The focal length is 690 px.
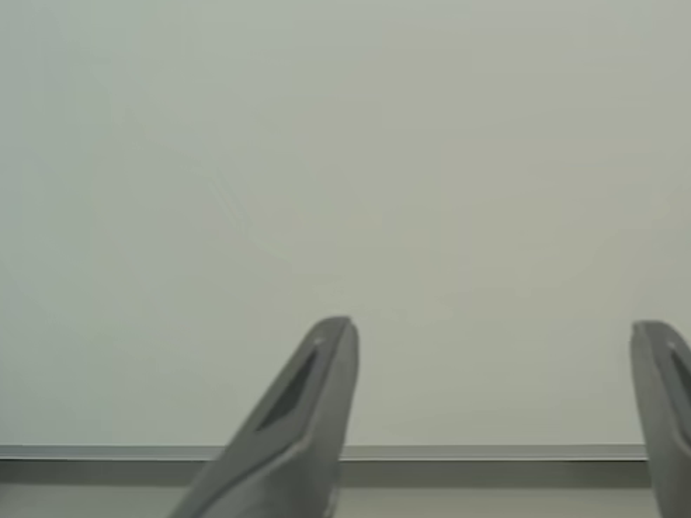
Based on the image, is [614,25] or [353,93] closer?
[614,25]

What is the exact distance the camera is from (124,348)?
695 mm

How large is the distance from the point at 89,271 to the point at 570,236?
42.3cm

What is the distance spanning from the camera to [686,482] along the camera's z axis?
75 millimetres

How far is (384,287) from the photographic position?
0.588m

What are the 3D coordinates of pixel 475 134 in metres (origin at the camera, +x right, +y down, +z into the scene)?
(0.097, -0.092, 0.503)

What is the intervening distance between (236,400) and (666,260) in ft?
1.389

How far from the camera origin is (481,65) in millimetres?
480

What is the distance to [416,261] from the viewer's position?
22.35 inches

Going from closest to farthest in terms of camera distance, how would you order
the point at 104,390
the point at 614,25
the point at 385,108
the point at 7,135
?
the point at 614,25
the point at 385,108
the point at 7,135
the point at 104,390

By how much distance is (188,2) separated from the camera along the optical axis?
1.689 feet

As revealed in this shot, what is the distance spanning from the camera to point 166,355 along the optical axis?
2.250 ft

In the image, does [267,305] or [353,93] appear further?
[267,305]

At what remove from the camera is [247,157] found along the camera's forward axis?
1.844ft

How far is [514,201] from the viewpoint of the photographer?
0.519 meters

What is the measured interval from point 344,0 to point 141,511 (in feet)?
1.916

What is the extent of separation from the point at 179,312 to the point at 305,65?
0.866 ft

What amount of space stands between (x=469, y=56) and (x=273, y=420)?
1.408ft

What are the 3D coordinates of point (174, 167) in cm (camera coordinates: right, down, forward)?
(-13.2, -7.2, 58.4)

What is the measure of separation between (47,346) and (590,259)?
52.1 cm

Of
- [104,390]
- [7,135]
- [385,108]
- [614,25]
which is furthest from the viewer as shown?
[104,390]

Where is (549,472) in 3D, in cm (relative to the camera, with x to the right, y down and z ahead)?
(21.6, 22.7, 69.7)

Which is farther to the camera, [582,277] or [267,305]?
[267,305]
